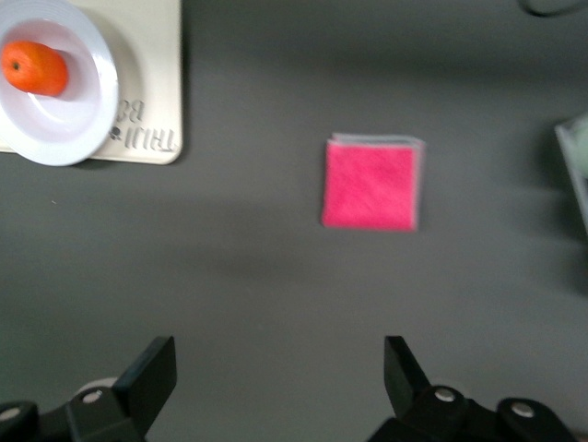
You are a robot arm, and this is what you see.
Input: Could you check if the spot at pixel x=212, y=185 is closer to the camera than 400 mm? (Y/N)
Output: N.
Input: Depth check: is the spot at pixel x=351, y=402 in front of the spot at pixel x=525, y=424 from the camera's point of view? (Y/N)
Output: N.
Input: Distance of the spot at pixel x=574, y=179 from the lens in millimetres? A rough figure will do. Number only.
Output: 427
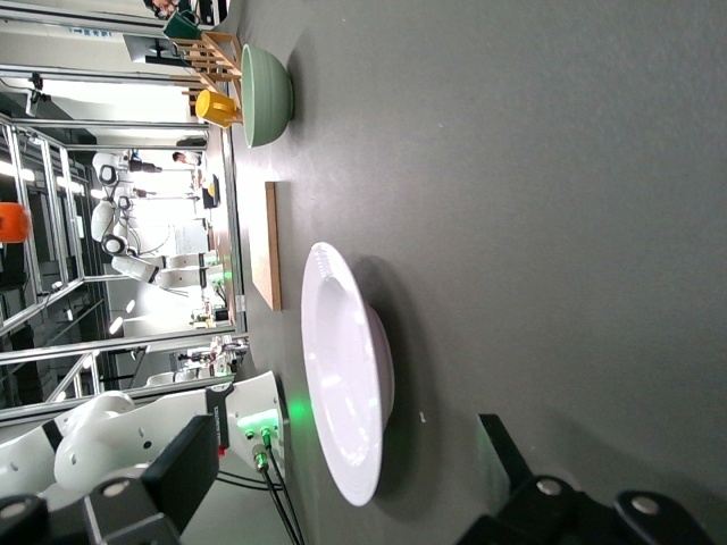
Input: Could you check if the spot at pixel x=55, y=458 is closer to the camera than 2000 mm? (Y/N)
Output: Y.
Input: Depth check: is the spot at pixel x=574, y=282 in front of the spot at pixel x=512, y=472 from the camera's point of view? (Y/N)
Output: N.
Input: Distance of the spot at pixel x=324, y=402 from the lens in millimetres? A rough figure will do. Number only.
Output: 446
